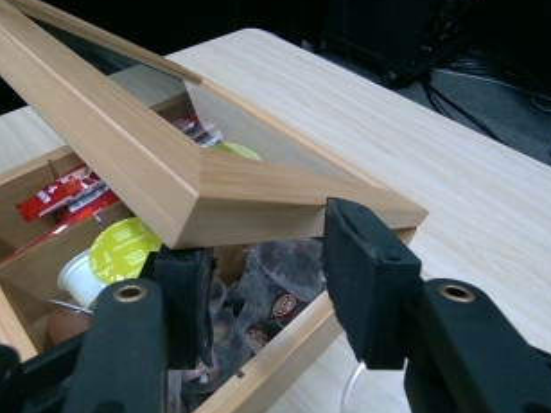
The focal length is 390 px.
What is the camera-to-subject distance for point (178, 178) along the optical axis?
0.252 feet

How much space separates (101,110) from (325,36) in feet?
6.310

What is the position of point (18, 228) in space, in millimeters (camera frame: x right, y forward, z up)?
(-197, 280, -17)

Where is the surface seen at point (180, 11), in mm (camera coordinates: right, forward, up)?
(-288, 1143, 588)

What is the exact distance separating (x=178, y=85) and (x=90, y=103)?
251 millimetres

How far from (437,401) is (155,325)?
48mm

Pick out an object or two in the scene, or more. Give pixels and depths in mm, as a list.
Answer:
- lid (214, 198): 77 mm

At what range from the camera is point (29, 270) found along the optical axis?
22.7 centimetres

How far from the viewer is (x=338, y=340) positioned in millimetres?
285

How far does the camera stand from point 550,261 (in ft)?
1.172

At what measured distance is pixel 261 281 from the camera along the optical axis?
25.0cm

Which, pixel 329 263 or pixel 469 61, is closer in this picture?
pixel 329 263

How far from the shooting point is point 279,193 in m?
0.097

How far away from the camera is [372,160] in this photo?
0.427m

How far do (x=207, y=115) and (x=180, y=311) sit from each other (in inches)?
10.83

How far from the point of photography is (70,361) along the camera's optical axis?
60mm

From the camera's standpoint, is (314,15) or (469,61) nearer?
(314,15)

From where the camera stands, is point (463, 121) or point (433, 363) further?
point (463, 121)
